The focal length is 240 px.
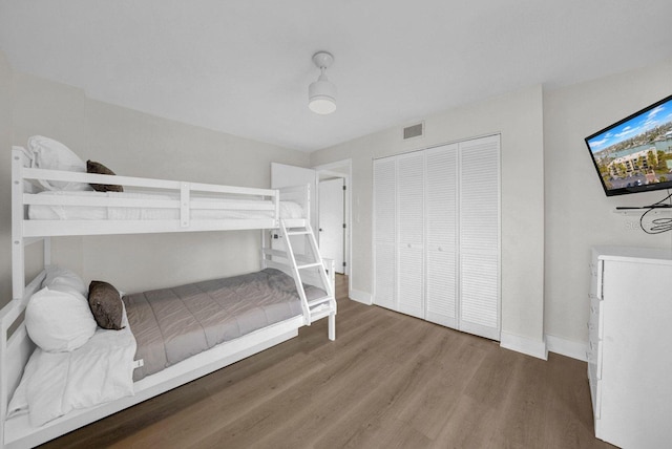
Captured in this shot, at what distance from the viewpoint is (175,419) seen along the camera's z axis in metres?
1.52

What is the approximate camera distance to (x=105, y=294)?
5.40 feet

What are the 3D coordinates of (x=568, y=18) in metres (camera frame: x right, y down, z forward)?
(1.38, -1.23, 1.45)

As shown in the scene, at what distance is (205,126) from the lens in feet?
10.3

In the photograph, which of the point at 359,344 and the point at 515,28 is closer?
the point at 515,28

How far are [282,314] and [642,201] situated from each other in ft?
9.78

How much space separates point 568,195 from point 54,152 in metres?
3.87

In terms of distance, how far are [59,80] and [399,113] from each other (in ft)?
10.5

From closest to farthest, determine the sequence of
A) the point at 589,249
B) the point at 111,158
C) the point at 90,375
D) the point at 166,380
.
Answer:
the point at 90,375 < the point at 166,380 < the point at 589,249 < the point at 111,158

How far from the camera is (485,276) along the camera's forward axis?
8.18ft

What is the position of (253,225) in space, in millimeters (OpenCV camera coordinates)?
(-741, 5, 2191)

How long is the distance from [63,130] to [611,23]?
4203 millimetres

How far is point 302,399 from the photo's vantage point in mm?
1681

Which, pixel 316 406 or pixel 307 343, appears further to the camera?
pixel 307 343

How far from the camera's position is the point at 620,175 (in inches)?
70.1

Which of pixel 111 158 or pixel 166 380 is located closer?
pixel 166 380

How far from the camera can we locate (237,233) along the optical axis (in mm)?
3445

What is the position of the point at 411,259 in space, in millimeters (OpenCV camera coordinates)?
(953, 447, 3094)

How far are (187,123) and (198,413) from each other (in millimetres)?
3020

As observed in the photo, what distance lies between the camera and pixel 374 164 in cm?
344

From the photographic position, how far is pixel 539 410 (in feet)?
5.16

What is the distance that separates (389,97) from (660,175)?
201 centimetres

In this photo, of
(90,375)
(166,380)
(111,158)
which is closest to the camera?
(90,375)
